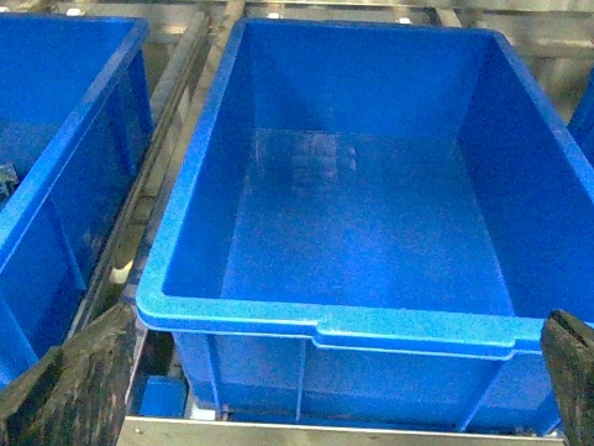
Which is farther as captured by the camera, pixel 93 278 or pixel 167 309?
pixel 93 278

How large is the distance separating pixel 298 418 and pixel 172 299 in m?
0.172

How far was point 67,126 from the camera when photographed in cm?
46.2

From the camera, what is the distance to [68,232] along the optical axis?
0.467 meters

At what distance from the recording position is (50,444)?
0.072 m

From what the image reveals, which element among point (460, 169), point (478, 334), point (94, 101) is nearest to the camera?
point (478, 334)

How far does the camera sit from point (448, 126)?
0.765 meters

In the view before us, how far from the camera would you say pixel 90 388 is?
0.082 meters

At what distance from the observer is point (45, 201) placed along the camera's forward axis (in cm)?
41.2

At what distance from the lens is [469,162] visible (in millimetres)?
709

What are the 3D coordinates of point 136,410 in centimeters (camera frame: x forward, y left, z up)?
(42.0, 13.7, -16.0)

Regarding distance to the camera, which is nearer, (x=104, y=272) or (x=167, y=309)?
(x=167, y=309)

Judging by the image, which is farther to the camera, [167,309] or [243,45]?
[243,45]

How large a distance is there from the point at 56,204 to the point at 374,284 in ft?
1.102

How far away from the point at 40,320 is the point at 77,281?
0.246 feet

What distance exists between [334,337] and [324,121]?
1.705ft

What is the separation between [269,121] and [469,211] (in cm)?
33.1

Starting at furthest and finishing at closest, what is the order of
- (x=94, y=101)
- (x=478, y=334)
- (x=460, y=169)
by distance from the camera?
(x=460, y=169)
(x=94, y=101)
(x=478, y=334)

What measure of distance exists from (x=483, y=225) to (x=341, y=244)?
18.7 cm

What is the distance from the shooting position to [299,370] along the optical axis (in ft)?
1.233

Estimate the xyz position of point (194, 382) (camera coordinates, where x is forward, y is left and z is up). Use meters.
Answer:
(0.401, 0.083, -0.129)

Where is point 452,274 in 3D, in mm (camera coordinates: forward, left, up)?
(568, -178, -59)

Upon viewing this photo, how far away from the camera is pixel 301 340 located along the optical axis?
336 mm
